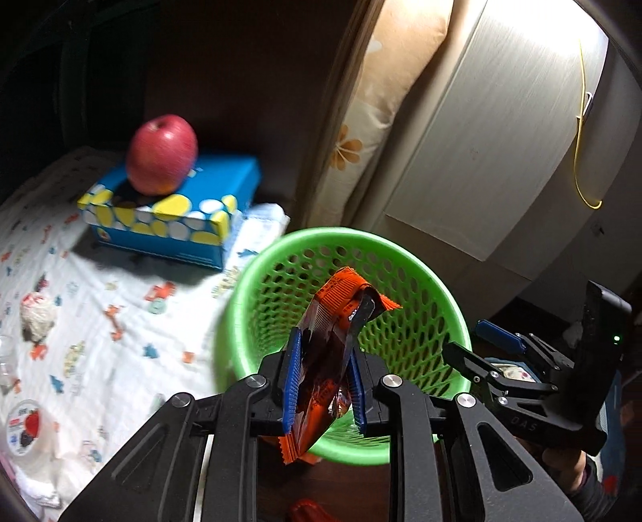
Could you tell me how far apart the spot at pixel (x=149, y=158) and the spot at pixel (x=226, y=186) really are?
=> 9.7 cm
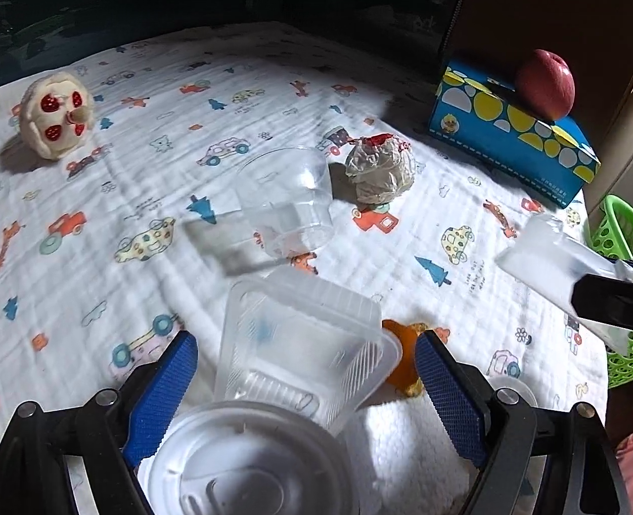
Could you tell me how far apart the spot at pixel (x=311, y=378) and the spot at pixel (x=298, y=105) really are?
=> 29.8 cm
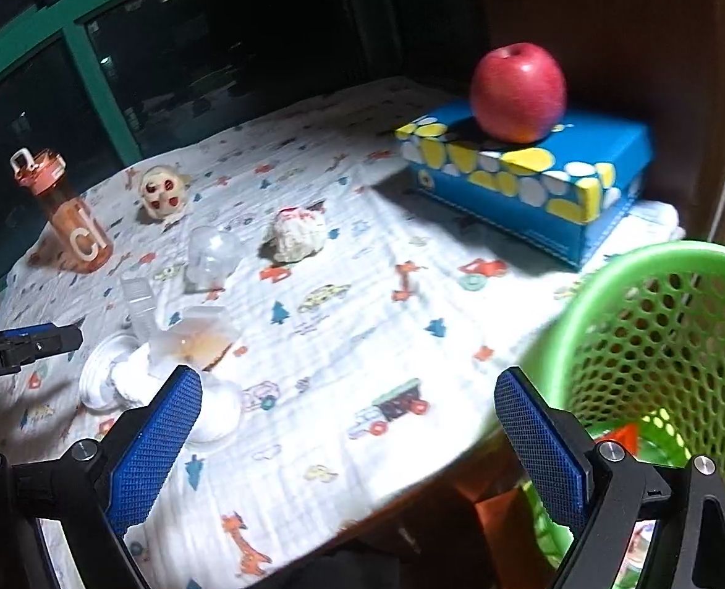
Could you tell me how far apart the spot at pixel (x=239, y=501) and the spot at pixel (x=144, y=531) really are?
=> 8.7 cm
